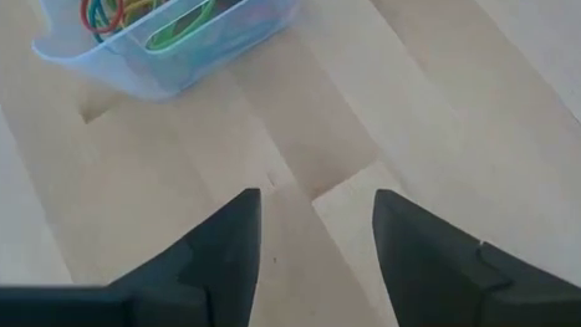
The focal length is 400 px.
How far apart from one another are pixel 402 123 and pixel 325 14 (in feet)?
0.265

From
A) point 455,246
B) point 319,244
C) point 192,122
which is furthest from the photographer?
point 192,122

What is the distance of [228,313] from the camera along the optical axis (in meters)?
0.071

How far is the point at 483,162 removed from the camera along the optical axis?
213mm

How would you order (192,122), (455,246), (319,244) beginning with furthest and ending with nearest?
(192,122), (319,244), (455,246)

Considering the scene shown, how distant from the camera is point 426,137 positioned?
0.718ft

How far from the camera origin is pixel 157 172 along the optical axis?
0.767ft

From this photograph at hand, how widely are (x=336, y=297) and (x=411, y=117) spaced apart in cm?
10.4

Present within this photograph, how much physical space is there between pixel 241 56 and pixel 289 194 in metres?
0.089

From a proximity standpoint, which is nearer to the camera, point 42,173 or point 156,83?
point 156,83

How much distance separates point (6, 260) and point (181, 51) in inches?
6.43

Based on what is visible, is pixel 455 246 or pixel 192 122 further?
pixel 192 122

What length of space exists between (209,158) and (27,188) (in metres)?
0.117

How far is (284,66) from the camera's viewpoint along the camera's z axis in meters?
0.236

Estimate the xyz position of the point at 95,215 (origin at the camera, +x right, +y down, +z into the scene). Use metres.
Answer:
(-0.115, 0.031, 0.233)

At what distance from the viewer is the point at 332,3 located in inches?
9.47

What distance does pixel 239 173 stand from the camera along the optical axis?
0.228 meters

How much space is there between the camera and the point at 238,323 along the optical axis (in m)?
0.080

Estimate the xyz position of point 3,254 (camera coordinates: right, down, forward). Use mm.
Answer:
(-172, 54, 236)

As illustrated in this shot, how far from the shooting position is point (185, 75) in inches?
9.18

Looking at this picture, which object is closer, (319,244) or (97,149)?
(319,244)

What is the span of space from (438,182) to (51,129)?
232mm

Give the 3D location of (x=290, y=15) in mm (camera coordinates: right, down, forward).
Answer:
(0, -89, 238)
